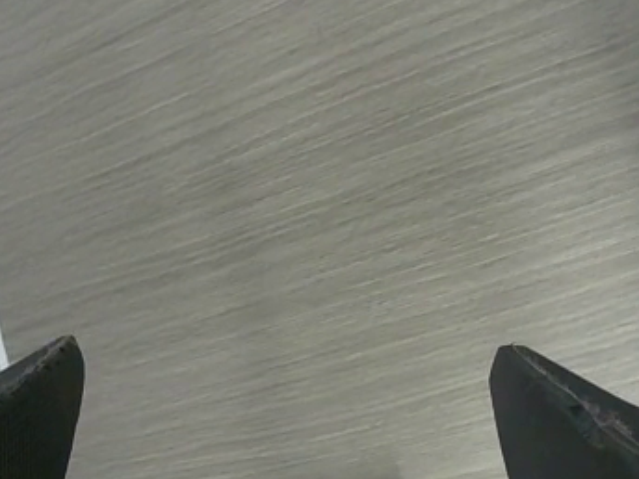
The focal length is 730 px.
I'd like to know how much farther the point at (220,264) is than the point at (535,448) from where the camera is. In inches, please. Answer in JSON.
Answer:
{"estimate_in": 12.2}
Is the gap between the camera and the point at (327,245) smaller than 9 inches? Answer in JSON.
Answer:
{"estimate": false}
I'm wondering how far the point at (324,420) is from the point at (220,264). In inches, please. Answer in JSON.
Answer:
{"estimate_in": 4.3}
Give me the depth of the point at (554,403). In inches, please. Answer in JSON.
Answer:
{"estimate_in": 4.5}
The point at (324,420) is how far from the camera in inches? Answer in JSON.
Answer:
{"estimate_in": 16.1}
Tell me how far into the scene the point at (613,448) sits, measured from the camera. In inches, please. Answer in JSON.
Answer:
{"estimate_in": 3.7}
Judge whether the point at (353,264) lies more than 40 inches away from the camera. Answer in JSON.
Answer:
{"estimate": false}
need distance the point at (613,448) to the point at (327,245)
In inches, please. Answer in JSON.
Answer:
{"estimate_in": 12.7}
